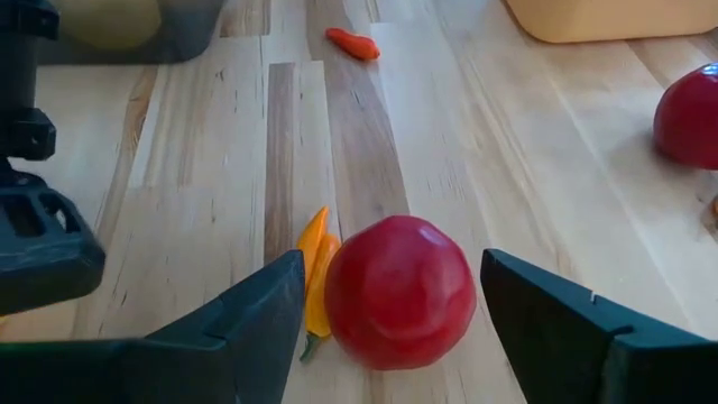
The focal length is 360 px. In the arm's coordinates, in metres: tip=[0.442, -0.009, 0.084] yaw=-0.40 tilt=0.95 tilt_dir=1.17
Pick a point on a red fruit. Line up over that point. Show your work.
Red fruit: at (401, 293)
Where the gripper would land: (393, 303)
Offset right in the picture ≈ 0.003 m
Offset up in the picture ≈ 0.004 m
Picture right, in the arm's axes = (cos(yaw), sin(yaw)) = (cos(-0.40), sin(-0.40)) = (0.921, -0.389)
Picture up, in the arm's axes = (-sin(yaw), cos(yaw)) = (0.389, 0.921)
Move = offset right · picture right + offset up · picture up = 0.003 · (0.921, -0.389) + 0.004 · (0.389, 0.921) = (0.004, 0.003) m
New position = tip + move = (0.442, -0.009) + (0.004, 0.003) = (0.446, -0.006) m
Distance to move = √(0.004² + 0.003²) = 0.005 m
Lined up before moving (within 0.02 m)? 0.005 < 0.02, so yes
